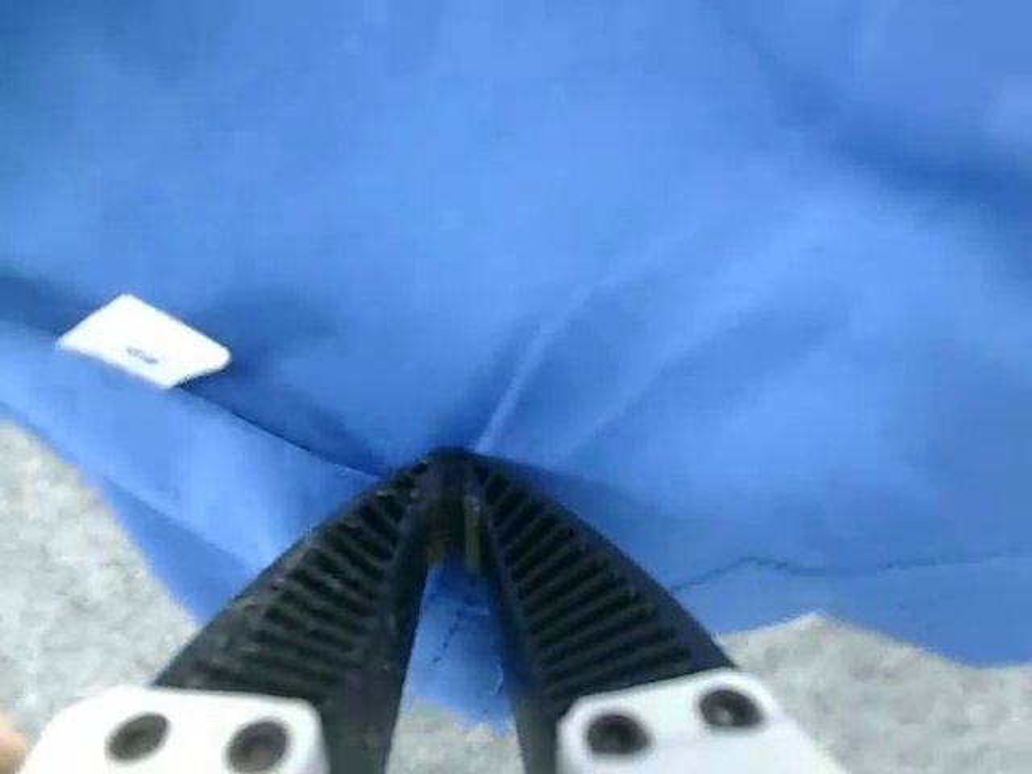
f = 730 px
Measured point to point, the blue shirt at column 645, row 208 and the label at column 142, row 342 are 9 cm apart.
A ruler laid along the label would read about 2 cm.
